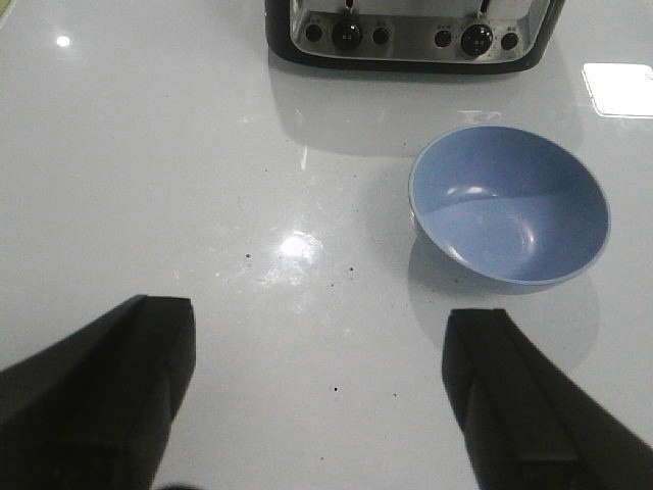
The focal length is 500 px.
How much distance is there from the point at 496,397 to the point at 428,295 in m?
0.286

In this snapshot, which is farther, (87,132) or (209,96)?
(209,96)

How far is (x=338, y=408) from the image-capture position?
0.318 meters

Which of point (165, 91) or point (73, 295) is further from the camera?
point (165, 91)

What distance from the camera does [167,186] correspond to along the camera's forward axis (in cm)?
41.2

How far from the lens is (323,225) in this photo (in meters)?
0.394

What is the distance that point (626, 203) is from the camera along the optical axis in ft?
1.360

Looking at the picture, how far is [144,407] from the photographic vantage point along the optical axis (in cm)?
7.9

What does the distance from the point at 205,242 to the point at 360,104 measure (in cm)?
19.8

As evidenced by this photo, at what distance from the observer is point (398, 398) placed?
12.69 inches

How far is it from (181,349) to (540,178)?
1.153 ft

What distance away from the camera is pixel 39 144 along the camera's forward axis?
0.432 m

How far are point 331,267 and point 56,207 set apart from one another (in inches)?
8.73

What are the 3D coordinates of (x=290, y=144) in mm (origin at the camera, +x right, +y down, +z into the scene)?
(-33, -69, 441)

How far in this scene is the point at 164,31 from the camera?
0.522 m

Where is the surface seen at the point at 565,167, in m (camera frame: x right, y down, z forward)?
(0.176, -0.040, 0.372)

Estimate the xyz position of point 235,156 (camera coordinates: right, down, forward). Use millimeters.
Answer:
(-79, -56, 431)

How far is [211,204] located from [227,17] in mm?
246

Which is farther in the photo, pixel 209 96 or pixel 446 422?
pixel 209 96

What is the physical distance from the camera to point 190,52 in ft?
1.657

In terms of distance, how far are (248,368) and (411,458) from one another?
116 mm

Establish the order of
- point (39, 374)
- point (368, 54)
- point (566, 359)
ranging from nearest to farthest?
1. point (39, 374)
2. point (566, 359)
3. point (368, 54)

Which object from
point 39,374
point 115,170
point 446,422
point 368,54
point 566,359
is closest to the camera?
point 39,374
